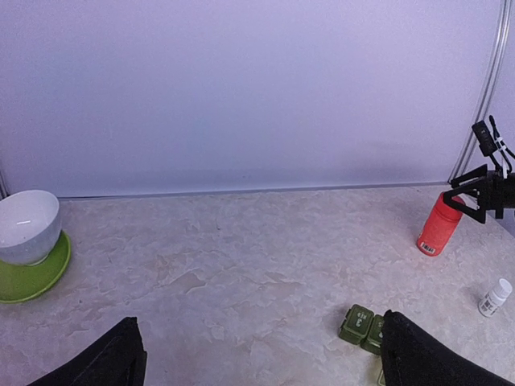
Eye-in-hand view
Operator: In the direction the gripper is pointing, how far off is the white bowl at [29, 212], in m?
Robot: Roughly 0.205 m
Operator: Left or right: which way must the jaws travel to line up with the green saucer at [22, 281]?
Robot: Left
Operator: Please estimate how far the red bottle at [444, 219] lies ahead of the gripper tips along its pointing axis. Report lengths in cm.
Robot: Roughly 27.0 cm
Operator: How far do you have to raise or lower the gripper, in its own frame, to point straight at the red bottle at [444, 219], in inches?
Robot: 4.8 in down
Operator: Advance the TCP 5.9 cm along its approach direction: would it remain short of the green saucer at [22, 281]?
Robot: Yes
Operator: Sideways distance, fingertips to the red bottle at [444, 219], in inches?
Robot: 11.9 in to the right
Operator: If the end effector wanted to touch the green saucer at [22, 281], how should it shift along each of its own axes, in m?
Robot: 0.301 m to the left / 0.129 m down / 0.124 m forward
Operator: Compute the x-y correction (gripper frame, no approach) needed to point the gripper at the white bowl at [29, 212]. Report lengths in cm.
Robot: 32.3 cm to the left / 7.3 cm down
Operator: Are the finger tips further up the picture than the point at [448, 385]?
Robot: Yes
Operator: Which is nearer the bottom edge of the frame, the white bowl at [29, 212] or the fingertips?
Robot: The fingertips
